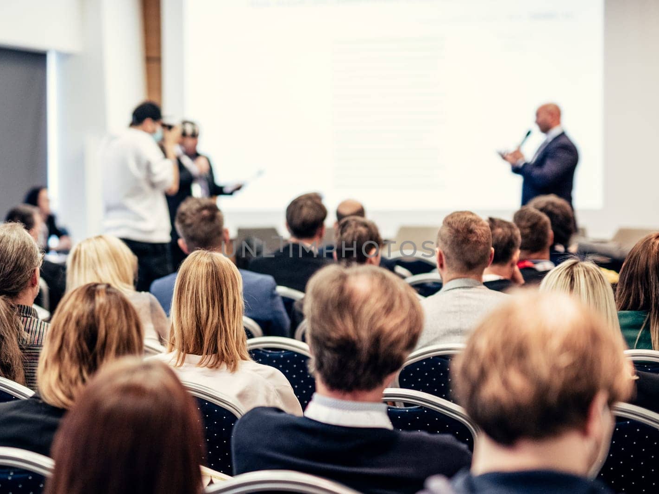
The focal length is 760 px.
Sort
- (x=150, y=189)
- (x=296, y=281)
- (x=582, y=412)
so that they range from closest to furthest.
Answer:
1. (x=582, y=412)
2. (x=296, y=281)
3. (x=150, y=189)

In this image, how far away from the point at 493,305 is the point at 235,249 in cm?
360

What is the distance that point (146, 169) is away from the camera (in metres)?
4.85

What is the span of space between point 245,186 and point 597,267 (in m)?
5.23

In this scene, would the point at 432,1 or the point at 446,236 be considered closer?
the point at 446,236

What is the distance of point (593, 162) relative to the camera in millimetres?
6623

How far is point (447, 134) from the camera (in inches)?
267

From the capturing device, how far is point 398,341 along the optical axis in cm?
130

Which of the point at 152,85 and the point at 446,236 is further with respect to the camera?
the point at 152,85

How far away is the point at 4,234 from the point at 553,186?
3.88 metres

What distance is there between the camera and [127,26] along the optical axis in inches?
290

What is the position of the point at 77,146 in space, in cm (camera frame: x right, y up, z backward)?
(-239, 95, -716)

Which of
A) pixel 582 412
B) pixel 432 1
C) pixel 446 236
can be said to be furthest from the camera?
pixel 432 1

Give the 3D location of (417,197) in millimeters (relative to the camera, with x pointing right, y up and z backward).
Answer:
(797, 449, -6867)

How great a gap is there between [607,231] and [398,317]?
5.88 m

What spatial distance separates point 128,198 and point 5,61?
9.12ft

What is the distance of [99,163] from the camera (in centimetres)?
499

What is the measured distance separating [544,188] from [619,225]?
184 cm

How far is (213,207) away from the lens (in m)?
3.56

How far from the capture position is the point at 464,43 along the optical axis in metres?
6.68

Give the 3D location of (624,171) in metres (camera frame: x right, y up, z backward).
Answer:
(2.58, 0.66, -6.64)

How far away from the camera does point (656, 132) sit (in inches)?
258
